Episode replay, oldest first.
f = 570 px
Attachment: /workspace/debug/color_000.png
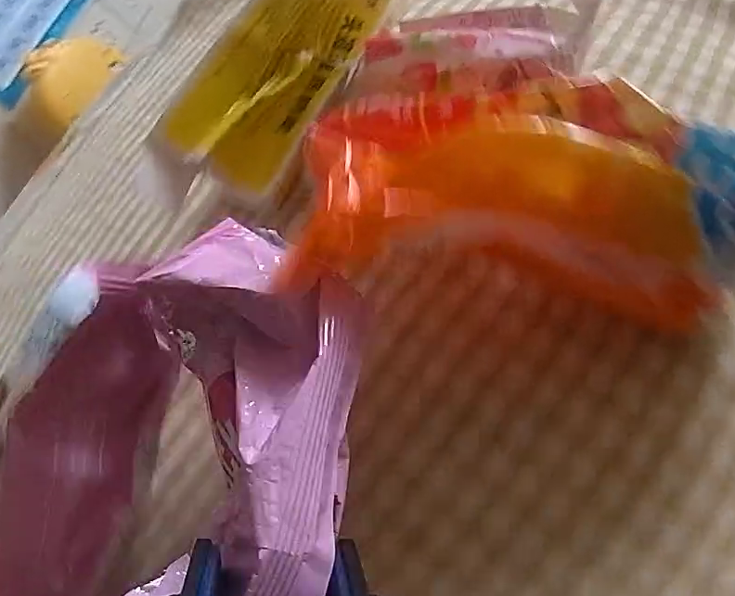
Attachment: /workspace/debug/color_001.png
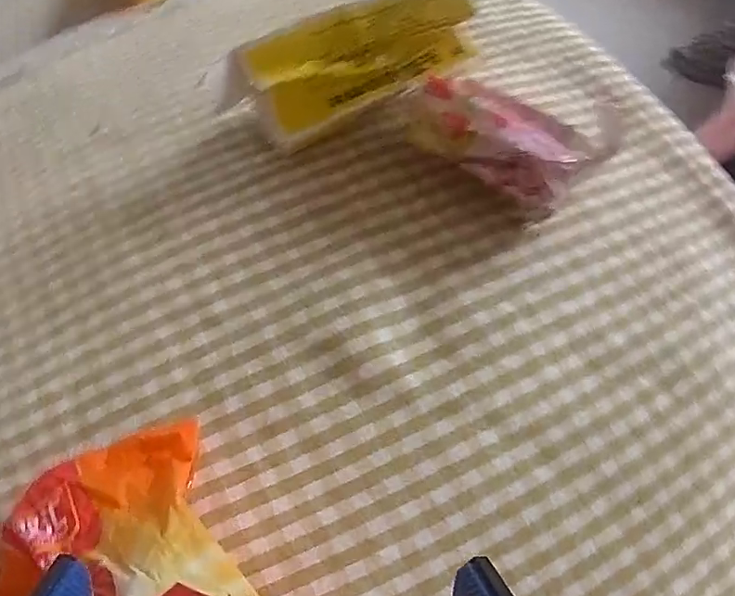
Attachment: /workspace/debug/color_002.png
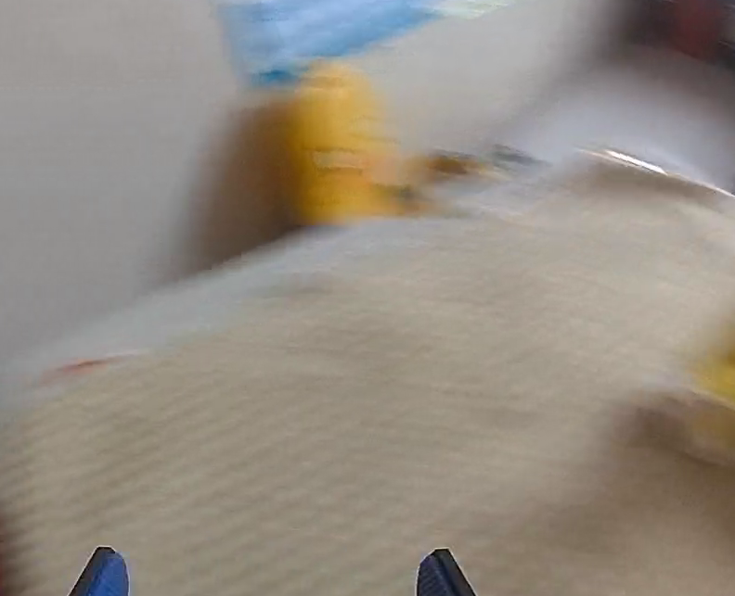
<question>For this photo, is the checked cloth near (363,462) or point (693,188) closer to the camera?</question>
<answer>The checked cloth near (363,462)</answer>
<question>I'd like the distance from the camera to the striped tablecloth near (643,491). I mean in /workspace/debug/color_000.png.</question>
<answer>13.0 cm</answer>
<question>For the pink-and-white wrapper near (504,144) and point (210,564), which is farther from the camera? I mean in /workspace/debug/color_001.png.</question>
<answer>The pink-and-white wrapper near (504,144)</answer>
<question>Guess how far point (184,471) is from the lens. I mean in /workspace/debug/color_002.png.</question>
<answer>24.2 cm</answer>
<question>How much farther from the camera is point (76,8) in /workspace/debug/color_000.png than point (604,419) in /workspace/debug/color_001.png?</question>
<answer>48.9 cm</answer>
